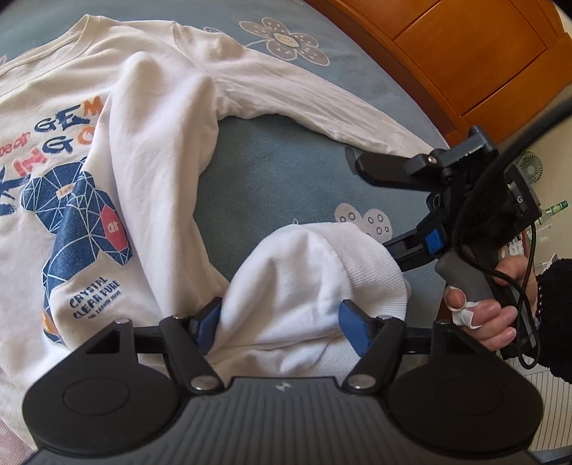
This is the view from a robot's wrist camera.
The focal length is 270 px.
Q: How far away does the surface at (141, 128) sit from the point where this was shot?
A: About 14.7 cm
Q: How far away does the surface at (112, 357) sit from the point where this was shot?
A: About 6.3 cm
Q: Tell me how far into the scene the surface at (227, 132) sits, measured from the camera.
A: About 21.2 cm
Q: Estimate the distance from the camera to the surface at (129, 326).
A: About 8.4 cm
